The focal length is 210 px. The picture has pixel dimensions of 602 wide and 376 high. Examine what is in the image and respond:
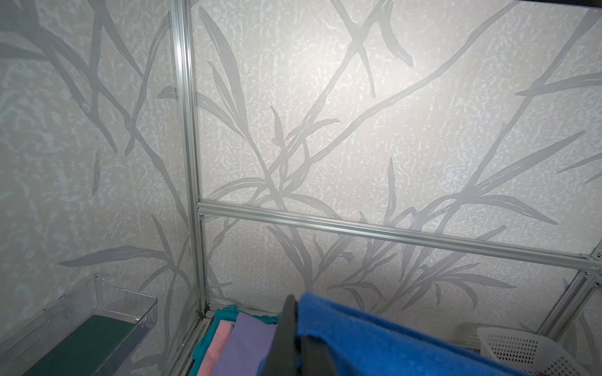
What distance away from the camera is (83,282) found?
36.8 cm

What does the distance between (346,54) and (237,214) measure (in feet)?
1.695

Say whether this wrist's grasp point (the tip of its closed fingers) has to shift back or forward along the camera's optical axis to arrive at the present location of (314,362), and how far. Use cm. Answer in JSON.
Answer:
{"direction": "back", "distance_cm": 3.4}

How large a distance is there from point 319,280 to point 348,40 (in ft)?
2.243

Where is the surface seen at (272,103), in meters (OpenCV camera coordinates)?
(-0.073, -0.209, 0.563)

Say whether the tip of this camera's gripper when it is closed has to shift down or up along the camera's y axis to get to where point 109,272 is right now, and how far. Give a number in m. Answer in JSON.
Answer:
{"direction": "down", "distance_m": 0.107}

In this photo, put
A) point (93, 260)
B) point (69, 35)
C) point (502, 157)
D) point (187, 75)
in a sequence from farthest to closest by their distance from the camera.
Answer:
point (502, 157), point (187, 75), point (93, 260), point (69, 35)

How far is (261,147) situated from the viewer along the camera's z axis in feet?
1.985

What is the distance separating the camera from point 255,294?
0.790m

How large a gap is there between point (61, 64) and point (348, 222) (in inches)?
26.21

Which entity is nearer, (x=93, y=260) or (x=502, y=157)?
(x=93, y=260)

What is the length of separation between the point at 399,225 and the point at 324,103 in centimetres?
41.3

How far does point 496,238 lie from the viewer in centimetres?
64.1

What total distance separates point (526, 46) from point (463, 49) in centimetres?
13.4

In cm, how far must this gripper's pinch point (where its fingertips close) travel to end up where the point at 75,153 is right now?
44.0

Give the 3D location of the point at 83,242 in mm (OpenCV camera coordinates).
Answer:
(-371, 88, 361)

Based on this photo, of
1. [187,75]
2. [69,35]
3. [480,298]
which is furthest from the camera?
[480,298]

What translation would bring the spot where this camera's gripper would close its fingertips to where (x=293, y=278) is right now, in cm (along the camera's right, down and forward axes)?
(-2.1, 25.4, 66.0)

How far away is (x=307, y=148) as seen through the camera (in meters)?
0.597

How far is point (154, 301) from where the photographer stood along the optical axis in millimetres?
380

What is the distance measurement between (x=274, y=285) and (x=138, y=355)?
1.312 feet

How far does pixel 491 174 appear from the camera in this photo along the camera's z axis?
58.0cm

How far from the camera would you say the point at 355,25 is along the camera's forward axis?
1.612 ft

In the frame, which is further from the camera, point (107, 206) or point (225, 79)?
point (225, 79)

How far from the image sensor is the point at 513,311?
72.5 centimetres

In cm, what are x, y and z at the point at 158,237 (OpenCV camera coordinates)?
(-36.5, 12.1, 54.3)
